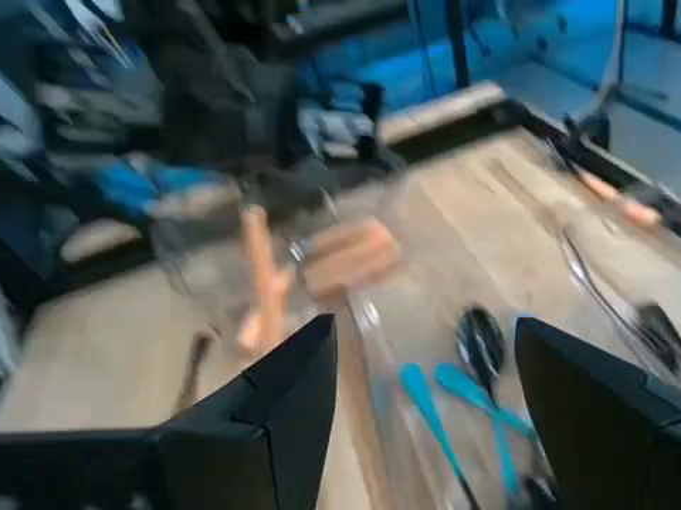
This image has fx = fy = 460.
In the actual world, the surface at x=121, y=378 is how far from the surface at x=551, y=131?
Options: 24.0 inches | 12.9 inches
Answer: 24.0 inches
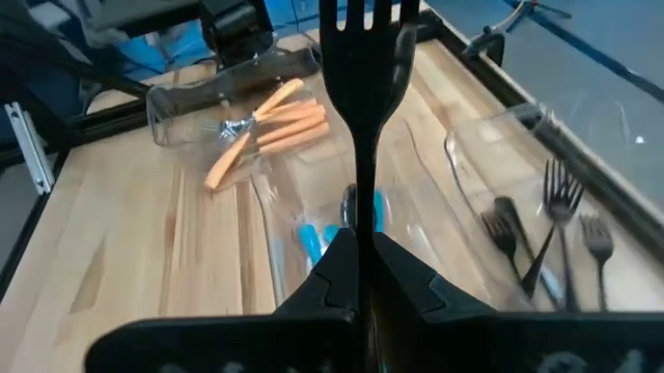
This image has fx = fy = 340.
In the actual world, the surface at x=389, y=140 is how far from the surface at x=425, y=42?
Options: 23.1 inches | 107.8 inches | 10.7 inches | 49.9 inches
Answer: 10.7 inches
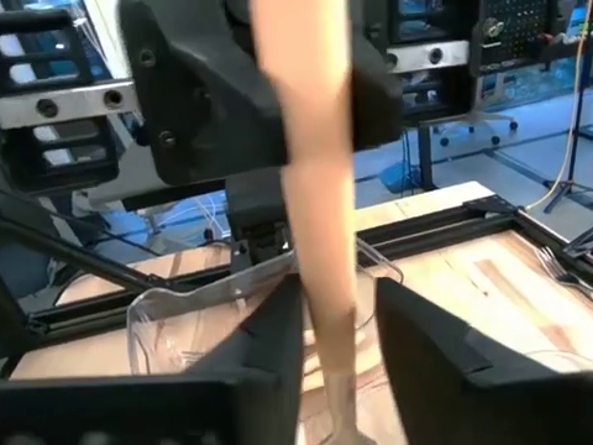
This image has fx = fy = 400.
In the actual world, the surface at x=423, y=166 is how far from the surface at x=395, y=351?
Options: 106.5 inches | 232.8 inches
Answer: 106.5 inches
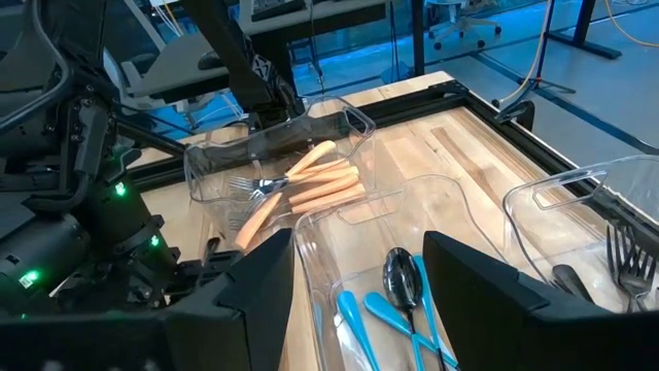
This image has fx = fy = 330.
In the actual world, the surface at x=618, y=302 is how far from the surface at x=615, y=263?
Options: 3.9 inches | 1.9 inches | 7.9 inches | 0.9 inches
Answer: 1.9 inches
